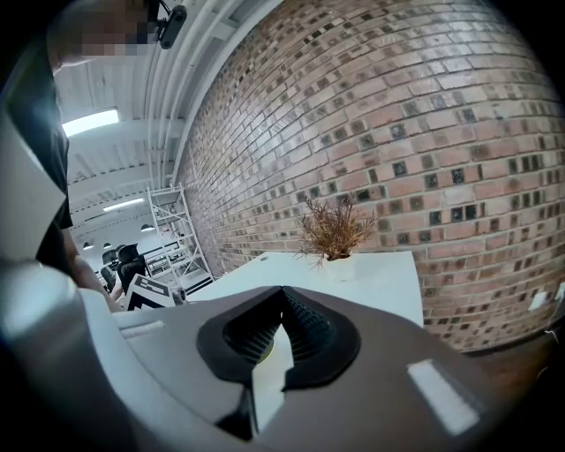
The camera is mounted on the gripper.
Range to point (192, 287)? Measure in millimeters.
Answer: 2183 mm
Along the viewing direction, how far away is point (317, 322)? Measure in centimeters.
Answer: 6.5 cm
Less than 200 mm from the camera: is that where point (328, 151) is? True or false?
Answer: false
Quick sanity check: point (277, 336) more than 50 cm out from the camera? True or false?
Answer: false
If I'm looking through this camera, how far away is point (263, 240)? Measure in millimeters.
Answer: 896 mm
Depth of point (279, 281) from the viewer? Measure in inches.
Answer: 19.7 in
